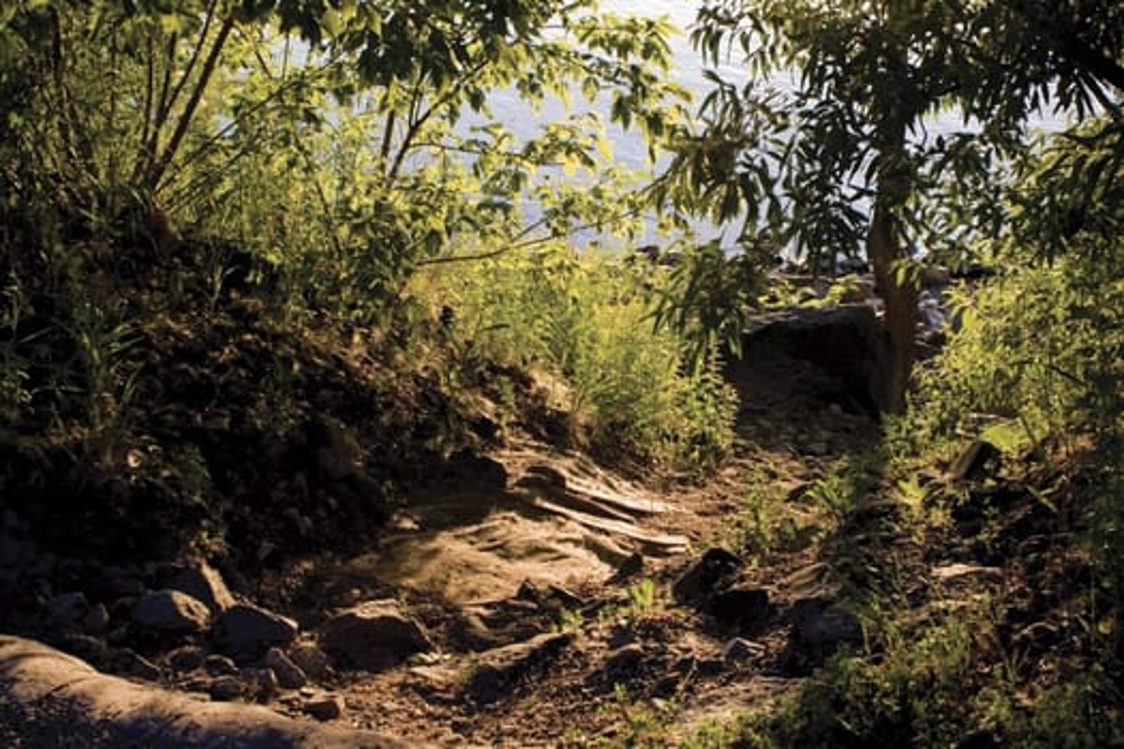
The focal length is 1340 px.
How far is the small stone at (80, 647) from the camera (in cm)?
462.5
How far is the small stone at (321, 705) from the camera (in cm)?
442.2
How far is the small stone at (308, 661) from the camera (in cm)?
482.4
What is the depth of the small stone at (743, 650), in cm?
452.7
